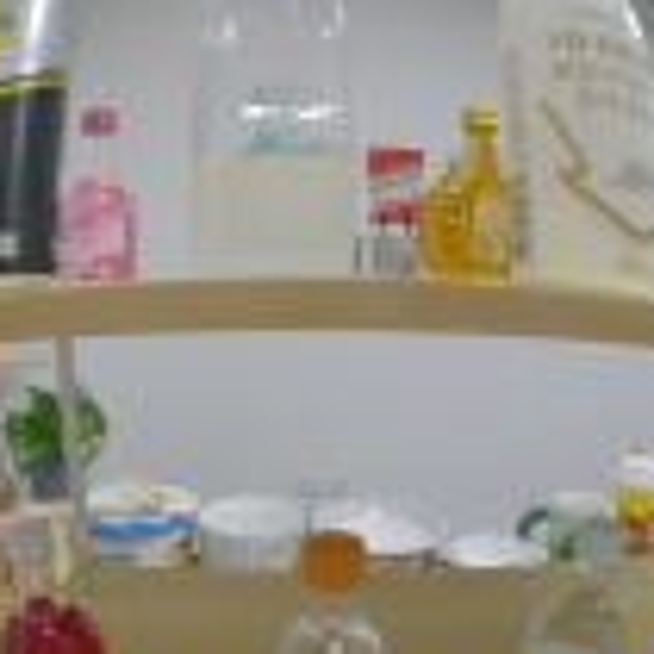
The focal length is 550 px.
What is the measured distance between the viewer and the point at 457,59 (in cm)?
197.2

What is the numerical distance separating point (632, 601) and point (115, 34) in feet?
7.962

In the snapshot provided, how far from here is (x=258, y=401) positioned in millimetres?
1980

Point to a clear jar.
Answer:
(277, 84)

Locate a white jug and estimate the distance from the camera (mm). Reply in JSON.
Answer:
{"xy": [582, 109], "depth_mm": 128}

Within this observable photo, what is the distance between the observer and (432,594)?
0.283m

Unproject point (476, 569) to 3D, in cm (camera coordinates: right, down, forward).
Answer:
(9.8, 15.1, 31.3)

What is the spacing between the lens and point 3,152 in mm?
124

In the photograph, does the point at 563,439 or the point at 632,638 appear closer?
the point at 632,638

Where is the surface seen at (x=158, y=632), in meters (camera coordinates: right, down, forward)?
(-0.087, 0.154, 0.239)

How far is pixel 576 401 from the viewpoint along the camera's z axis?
2027mm

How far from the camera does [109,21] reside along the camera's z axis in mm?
1915

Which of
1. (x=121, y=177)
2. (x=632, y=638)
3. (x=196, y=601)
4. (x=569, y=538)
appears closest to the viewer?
(x=632, y=638)

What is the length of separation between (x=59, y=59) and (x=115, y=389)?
198.1cm

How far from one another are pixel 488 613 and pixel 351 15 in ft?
7.317

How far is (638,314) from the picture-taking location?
11.3 centimetres

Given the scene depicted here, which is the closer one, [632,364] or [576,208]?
[576,208]

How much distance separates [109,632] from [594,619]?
0.232 meters

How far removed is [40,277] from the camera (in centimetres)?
13.9
